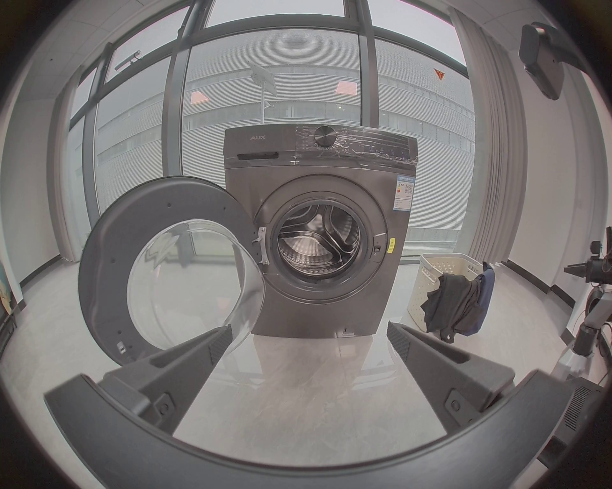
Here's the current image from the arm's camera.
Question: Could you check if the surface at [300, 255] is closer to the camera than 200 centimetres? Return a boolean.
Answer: True

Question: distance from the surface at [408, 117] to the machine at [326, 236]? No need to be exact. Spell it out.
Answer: One hundred seventeen centimetres

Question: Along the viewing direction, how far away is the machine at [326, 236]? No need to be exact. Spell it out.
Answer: Eighty-two centimetres

